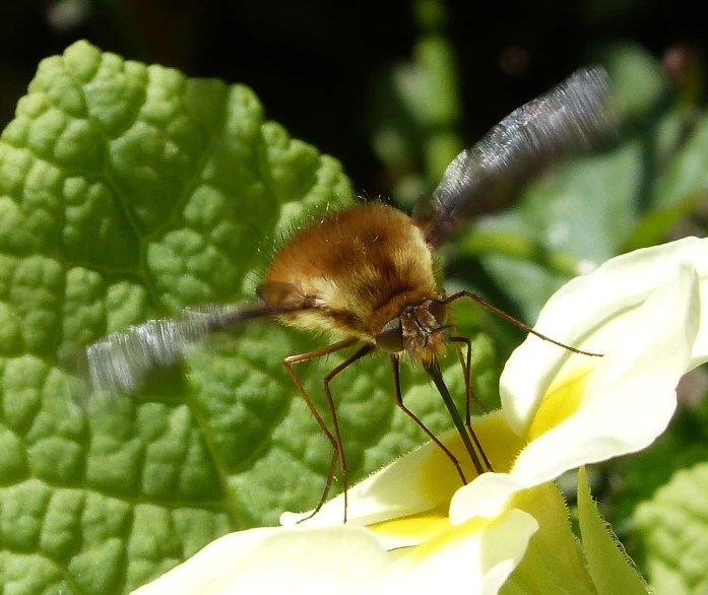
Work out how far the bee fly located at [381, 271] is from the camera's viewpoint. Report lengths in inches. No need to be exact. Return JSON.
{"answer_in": 3}

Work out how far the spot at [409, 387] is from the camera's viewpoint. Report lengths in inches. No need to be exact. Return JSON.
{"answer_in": 3}

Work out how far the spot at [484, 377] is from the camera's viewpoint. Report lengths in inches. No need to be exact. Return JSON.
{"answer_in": 3}

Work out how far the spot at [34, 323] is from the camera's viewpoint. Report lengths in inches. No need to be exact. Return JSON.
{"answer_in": 3}

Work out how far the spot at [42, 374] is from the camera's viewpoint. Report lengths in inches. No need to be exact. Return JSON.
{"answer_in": 3}

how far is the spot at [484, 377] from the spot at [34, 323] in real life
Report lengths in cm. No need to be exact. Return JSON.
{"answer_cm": 2}

